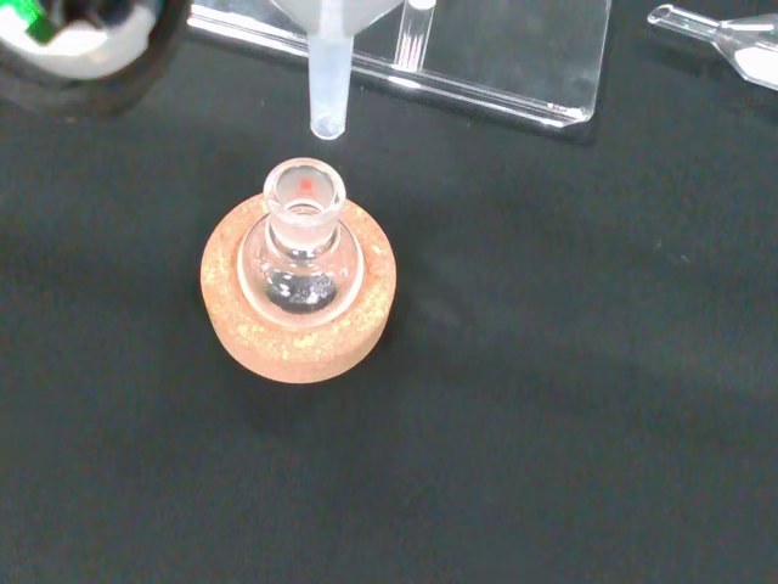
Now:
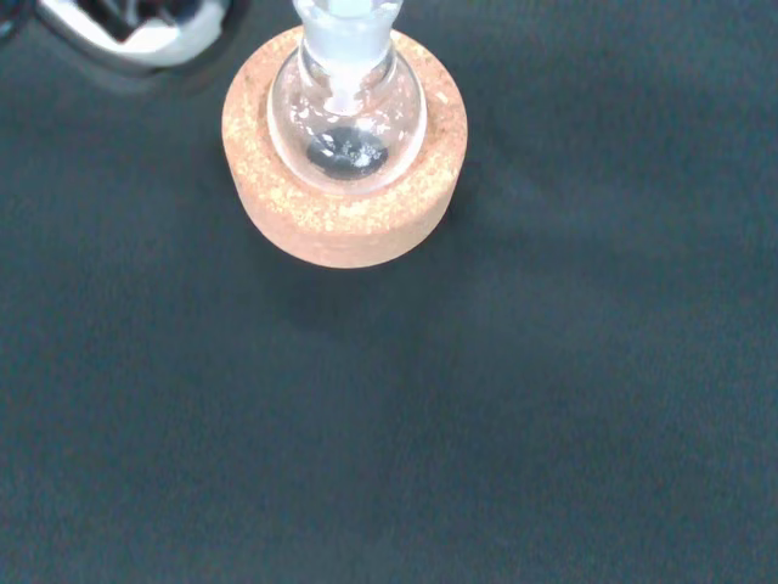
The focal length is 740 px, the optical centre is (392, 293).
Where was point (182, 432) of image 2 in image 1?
[162, 524]
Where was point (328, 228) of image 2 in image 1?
[285, 357]
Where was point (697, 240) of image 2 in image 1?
[581, 357]
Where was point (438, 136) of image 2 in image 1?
[372, 281]
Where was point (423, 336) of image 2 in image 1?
[361, 439]
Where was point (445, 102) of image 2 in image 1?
[379, 254]
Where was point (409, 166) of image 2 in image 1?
[349, 304]
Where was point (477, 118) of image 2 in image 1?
[407, 258]
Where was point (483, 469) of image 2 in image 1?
[408, 550]
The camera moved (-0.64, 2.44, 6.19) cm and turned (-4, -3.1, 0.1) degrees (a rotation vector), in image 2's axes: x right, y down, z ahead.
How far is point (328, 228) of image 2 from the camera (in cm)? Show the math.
Match in image 1: (285, 357)
Lens distortion: small
With the camera's turn undone = (285, 357) rotated by (4, 3.1, -0.1) degrees = (326, 305)
Shift in y = 305 − 228 = 77 px
Pixels from centre = 305 − 293 = 12 px
Depth = (focal length × move down − pixels from centre × move ahead) ÷ shift = (740 × 2.44 − 12 × 6.19) ÷ 77 = (1805.6 − 74.28) ÷ 77 = 1731.32 ÷ 77 = 22.5 cm
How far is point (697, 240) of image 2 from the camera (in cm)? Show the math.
Match in image 1: (581, 357)
Lens distortion: small
With the camera's turn undone = (581, 357) rotated by (4, 3.1, -0.1) degrees = (624, 305)
Shift in x = 624 − 697 = -73 px
Pixels from centre = 624 − 392 = 232 px
Depth = (focal length × move right − pixels from centre × move ahead) ÷ shift = (740 × (-0.64) − 232 × 6.19) ÷ (-73) = (-473.6 − 1436.08) ÷ (-73) = -1909.68 ÷ (-73) = 26.2 cm
